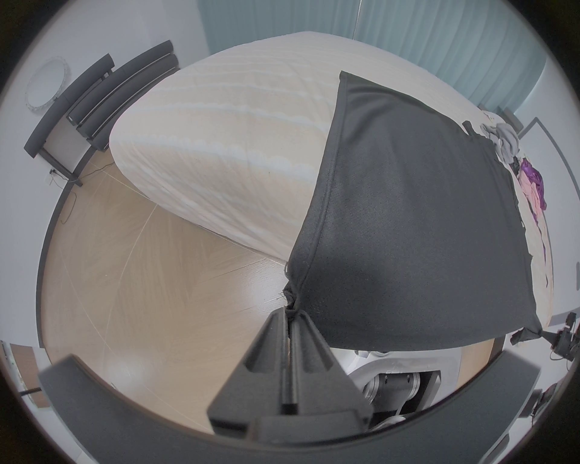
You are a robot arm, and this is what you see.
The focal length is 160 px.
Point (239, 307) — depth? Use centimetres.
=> 48.8 centimetres.
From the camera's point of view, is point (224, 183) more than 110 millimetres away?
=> Yes.
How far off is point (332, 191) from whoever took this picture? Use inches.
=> 5.5 inches.
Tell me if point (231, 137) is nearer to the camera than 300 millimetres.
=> Yes.
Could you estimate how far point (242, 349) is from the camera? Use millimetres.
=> 445 millimetres.
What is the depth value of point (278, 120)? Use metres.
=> 0.176 metres.
